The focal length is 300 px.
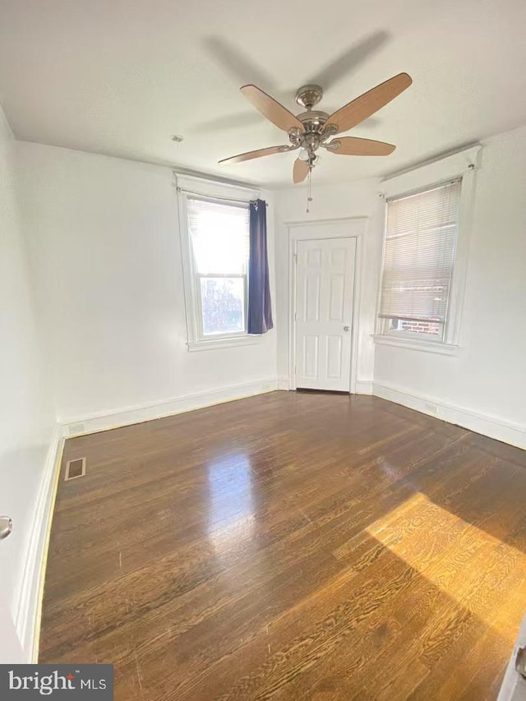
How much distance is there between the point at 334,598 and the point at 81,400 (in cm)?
269

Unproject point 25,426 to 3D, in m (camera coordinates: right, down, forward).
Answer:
(-1.32, 0.42, 1.64)

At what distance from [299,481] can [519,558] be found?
1250mm

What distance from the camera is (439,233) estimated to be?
303cm

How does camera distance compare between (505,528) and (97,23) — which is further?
(505,528)

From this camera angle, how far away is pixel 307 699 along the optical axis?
3.36 feet

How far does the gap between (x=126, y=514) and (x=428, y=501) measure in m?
1.96

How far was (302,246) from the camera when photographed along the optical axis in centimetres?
384

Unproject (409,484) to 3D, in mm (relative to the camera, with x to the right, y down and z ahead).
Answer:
(1055, 964, 2131)

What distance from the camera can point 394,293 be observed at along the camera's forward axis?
11.5 feet

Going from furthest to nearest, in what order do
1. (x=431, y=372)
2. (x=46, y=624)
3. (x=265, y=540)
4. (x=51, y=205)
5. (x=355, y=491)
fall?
(x=431, y=372), (x=51, y=205), (x=355, y=491), (x=265, y=540), (x=46, y=624)

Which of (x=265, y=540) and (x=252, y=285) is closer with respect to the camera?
(x=265, y=540)

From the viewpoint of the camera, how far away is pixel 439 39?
1512mm

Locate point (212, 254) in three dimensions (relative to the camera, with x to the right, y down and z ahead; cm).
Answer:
(-59, -113, 348)

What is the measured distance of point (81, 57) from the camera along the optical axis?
1.61 meters

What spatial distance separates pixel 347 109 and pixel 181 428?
287 centimetres

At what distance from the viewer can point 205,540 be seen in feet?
5.51

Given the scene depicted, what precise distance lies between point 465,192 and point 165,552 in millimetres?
3698

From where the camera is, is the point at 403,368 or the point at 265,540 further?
the point at 403,368

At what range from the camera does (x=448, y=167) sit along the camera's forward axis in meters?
2.82

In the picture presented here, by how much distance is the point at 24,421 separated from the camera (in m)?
1.62

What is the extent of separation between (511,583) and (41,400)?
3019 mm

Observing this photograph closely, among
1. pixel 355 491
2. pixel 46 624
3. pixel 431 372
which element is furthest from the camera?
pixel 431 372
